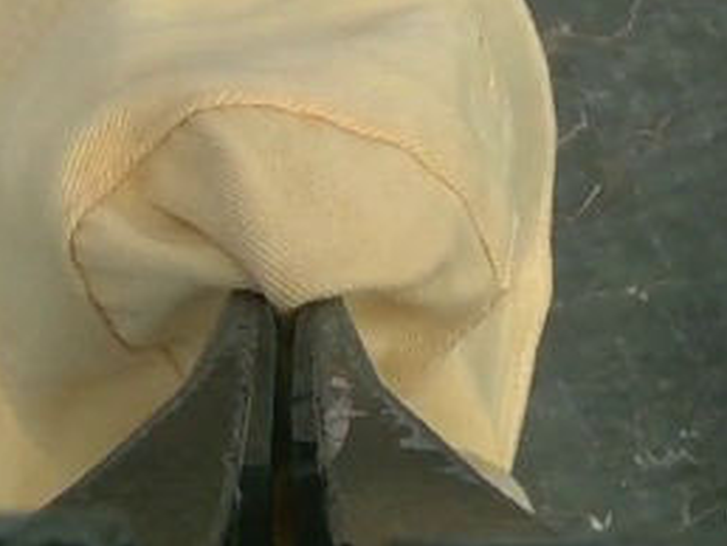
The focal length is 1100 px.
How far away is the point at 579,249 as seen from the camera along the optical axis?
0.603m

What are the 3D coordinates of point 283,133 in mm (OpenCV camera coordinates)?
(-10, -18, 140)

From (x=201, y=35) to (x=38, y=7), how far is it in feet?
0.123

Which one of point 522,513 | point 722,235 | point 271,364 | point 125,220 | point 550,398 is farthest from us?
point 722,235

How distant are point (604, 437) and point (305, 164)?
0.455 meters

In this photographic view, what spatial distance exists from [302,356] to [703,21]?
636 mm

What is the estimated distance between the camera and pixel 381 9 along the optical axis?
0.162 m

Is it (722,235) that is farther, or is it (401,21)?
(722,235)

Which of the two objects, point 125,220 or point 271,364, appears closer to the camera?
point 271,364

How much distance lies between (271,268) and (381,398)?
0.036m

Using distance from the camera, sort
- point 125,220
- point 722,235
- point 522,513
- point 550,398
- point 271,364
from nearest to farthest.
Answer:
point 522,513 → point 271,364 → point 125,220 → point 550,398 → point 722,235

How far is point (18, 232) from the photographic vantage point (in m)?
0.152

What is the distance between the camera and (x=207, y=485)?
85mm

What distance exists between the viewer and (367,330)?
14.7cm

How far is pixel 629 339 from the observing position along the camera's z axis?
1.943ft

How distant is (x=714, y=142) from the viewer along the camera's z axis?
2.161 ft

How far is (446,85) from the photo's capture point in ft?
0.506

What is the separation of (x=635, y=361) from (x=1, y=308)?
0.471 m

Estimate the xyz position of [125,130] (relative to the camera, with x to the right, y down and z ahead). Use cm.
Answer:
(-3.1, -1.9, 14.1)

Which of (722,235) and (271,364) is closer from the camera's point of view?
(271,364)

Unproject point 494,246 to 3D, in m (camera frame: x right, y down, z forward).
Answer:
(0.018, -0.004, 0.157)

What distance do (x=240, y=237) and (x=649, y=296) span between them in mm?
497

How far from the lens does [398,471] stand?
8.8 centimetres
